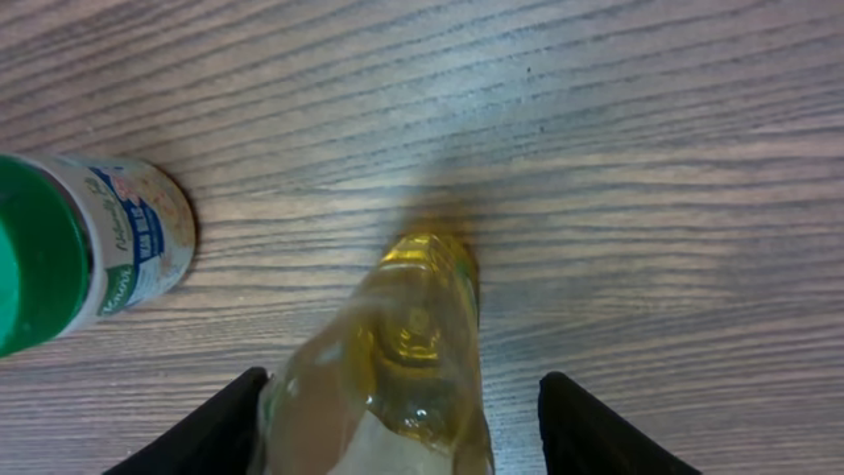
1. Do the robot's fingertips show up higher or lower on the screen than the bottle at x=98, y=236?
lower
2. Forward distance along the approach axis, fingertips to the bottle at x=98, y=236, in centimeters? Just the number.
5.7
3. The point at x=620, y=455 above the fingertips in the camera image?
no
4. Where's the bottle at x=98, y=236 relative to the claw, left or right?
left
